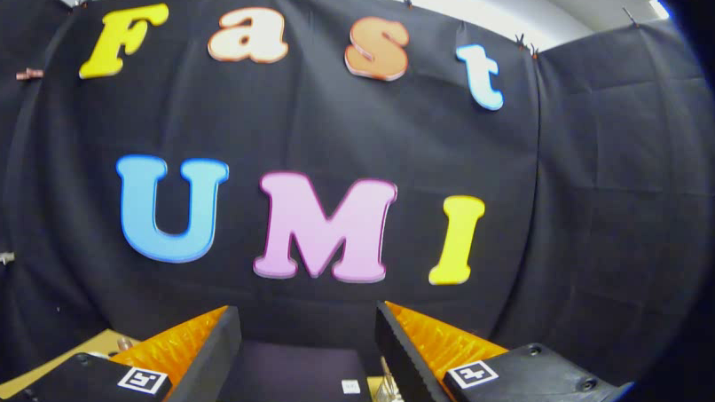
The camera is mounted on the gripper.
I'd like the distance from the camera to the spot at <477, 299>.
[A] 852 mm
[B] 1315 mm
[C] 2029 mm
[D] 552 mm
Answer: A
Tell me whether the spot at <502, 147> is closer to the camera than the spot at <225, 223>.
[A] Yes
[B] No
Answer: B
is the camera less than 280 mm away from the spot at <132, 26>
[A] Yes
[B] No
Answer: B
